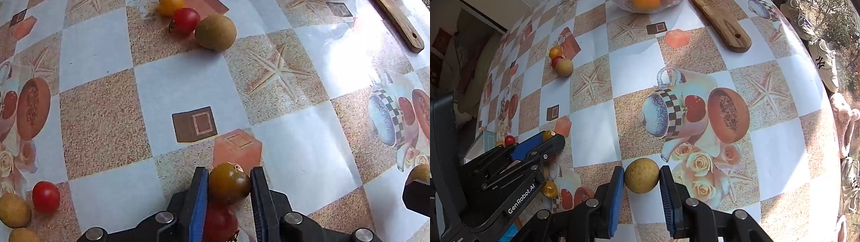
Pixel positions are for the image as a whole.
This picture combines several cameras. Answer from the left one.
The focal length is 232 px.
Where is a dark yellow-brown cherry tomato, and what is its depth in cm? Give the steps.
Pixel: (228, 182)
Edges: (229, 162), (229, 206)
Apparent size = 206 - 162 = 44 px
True size ~ 2.3 cm
Depth = focal length * true size / apparent size = 232 * 2.3 / 44 = 12.1 cm
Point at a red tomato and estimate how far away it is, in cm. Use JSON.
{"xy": [46, 197], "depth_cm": 10.2}
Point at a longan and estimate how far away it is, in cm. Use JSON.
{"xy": [215, 32], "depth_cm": 14.4}
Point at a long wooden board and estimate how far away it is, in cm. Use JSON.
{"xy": [393, 12], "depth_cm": 19.4}
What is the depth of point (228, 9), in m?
0.176
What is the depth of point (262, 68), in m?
0.160
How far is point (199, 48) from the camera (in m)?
0.161
